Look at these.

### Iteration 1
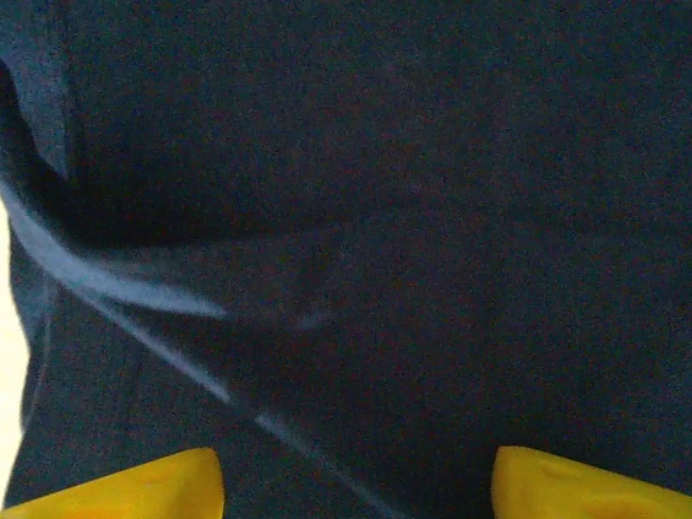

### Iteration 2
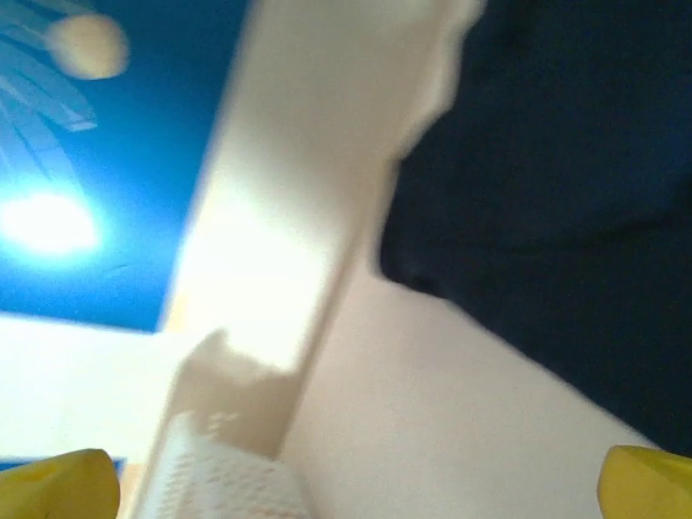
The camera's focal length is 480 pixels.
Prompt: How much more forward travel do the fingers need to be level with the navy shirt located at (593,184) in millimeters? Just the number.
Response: 148

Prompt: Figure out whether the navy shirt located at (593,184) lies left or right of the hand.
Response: right

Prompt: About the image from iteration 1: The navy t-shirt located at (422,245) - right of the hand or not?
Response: yep

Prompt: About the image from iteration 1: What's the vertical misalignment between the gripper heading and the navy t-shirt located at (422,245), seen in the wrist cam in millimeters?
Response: 43 up

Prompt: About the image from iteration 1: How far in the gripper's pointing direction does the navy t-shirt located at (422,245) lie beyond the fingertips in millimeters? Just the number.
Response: 11

